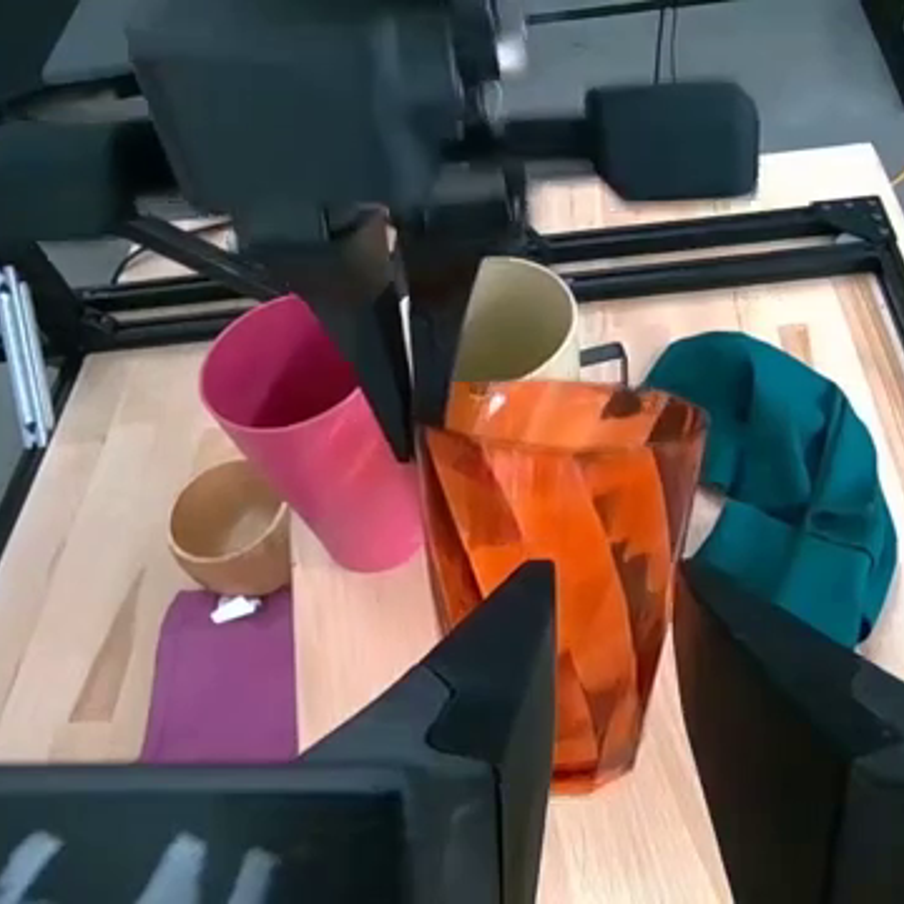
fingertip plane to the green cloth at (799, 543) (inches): 14
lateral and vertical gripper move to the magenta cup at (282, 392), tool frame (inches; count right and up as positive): (-5, -2)
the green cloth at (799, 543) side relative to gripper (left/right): right
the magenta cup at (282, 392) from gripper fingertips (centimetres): 30
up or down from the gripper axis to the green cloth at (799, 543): down
